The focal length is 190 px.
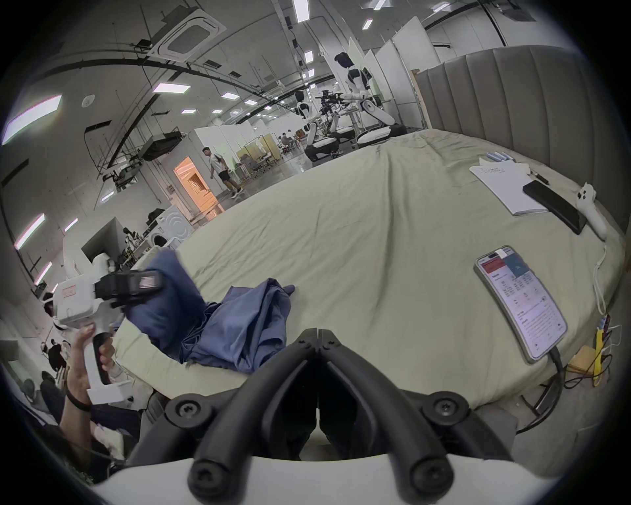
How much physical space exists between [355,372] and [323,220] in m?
0.41

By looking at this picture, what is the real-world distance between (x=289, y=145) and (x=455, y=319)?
7919mm

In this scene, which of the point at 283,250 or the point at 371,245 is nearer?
the point at 371,245

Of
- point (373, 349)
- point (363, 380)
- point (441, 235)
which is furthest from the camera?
point (441, 235)

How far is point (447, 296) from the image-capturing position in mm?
185

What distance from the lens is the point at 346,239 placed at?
1.162 ft

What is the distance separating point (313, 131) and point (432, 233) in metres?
3.94

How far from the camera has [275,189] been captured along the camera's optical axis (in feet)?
3.23

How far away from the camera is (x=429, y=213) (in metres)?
0.30

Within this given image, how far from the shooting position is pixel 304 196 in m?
0.67

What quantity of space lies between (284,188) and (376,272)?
0.78 meters

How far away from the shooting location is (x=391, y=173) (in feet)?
1.66

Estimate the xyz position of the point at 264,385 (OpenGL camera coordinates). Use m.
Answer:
(-0.022, -0.057, -0.065)

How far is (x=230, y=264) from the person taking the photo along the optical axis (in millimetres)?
496

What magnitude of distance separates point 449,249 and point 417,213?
0.11 metres

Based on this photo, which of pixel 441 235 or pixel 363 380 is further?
pixel 441 235

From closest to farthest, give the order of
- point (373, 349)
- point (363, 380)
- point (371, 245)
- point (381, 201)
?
point (363, 380) < point (373, 349) < point (371, 245) < point (381, 201)

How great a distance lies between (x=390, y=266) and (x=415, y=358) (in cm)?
13.8

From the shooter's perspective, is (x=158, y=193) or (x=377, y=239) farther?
(x=158, y=193)

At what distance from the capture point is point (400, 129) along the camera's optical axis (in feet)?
6.33

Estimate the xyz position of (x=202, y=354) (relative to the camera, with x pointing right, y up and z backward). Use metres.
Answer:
(-0.185, -0.166, -0.240)

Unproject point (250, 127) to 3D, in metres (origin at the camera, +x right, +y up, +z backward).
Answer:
(-2.750, 5.309, -6.441)

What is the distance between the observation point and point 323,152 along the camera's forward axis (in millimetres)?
3485
